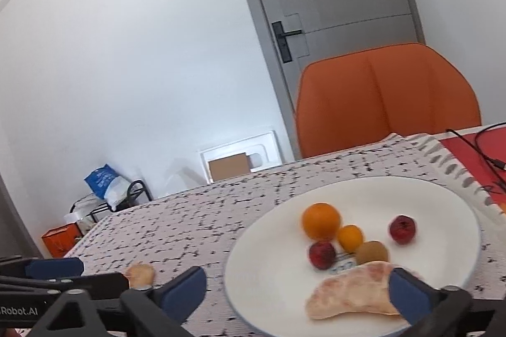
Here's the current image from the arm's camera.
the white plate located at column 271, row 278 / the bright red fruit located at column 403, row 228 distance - 4.7 inches
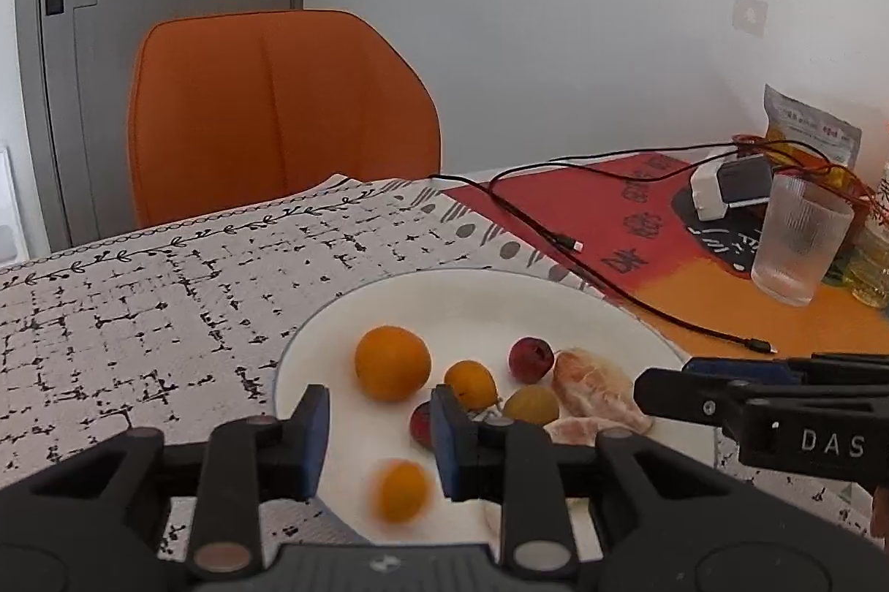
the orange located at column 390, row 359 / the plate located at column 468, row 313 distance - 2.9 inches
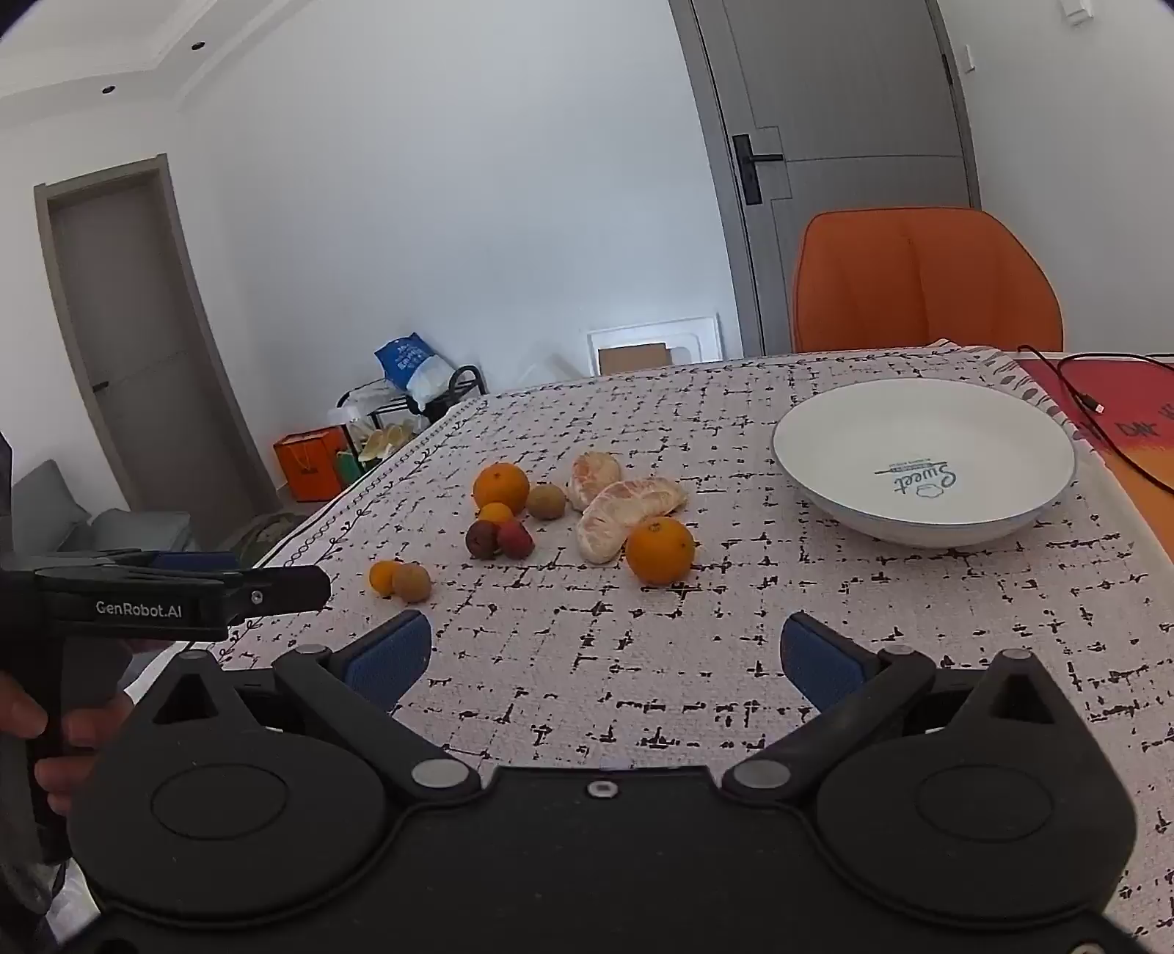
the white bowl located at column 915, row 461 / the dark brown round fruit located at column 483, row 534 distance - 11.9 inches
